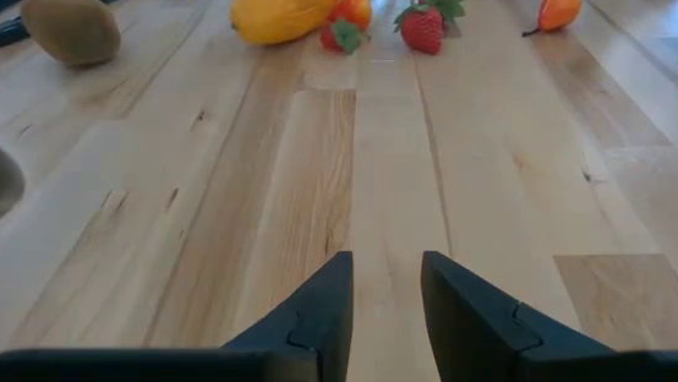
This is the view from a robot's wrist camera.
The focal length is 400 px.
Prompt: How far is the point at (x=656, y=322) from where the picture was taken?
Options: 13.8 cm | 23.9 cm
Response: 13.8 cm

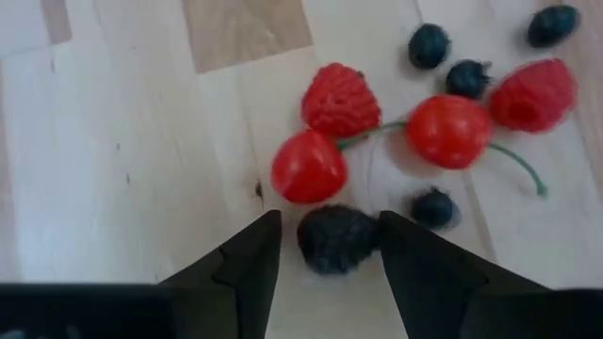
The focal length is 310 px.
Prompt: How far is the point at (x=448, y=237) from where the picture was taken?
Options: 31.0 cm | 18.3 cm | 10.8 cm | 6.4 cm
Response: 10.8 cm

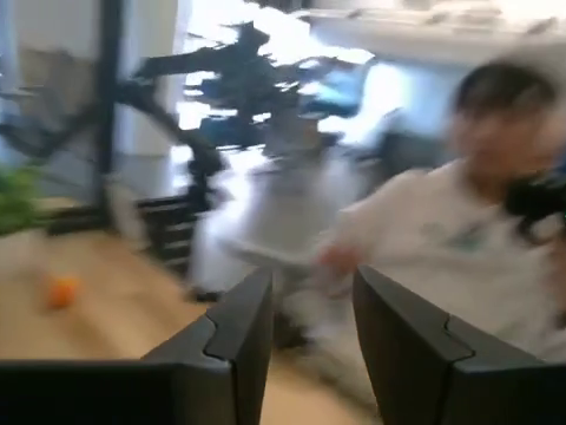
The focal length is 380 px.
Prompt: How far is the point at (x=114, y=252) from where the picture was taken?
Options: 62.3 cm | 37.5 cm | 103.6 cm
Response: 62.3 cm

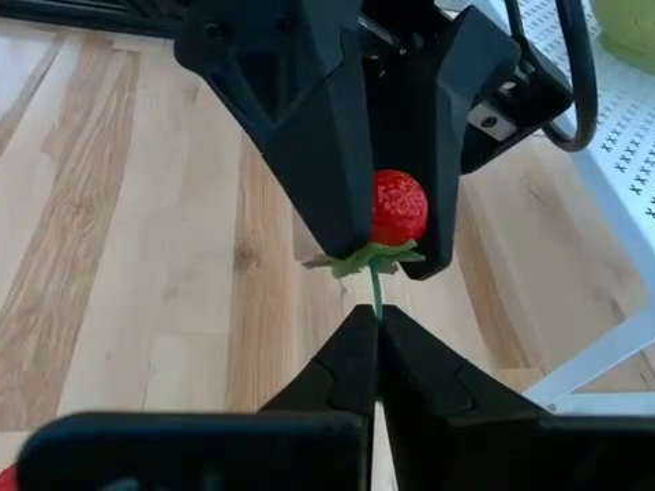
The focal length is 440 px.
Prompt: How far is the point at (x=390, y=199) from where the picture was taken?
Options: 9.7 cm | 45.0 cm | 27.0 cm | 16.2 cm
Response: 9.7 cm

